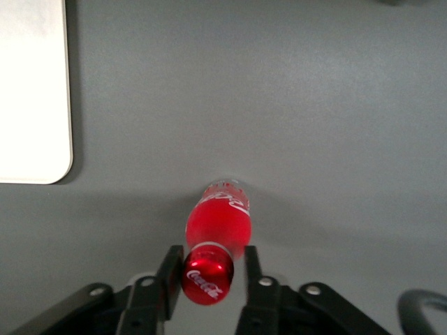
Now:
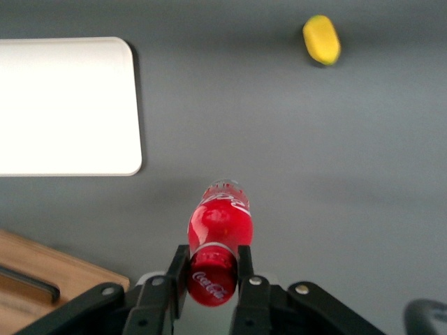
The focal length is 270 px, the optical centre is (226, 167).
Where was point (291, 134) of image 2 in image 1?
[337, 117]
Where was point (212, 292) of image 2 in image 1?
moved
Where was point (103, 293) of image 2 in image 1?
on the gripper
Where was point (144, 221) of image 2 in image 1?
[72, 266]
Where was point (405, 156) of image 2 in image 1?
out of view
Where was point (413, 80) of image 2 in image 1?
out of view
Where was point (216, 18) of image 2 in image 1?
out of view
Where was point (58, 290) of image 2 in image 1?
out of view
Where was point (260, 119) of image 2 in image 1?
[282, 89]
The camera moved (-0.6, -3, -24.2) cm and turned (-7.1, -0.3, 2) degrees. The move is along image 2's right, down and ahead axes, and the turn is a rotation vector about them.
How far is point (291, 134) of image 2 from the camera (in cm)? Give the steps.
Same point in image 1: (337, 117)
Lens distortion: small
Without the rotation = (337, 117) rotated by (7.1, 0.3, -2) degrees = (340, 77)
Shift in y = 77 - 134 = -57 px
Pixels from centre = 77 - 167 = -90 px
Depth = (focal length * move down - pixels from centre * move ahead) / shift = (270 * (-3) - (-90) * (-24.2)) / (-57) = (-810 - 2178) / (-57) = -2988 / (-57) = 52.4 cm
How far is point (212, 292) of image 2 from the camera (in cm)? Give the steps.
Same point in image 1: it moved, so can't triangulate
Estimated depth ~ 13.2 cm
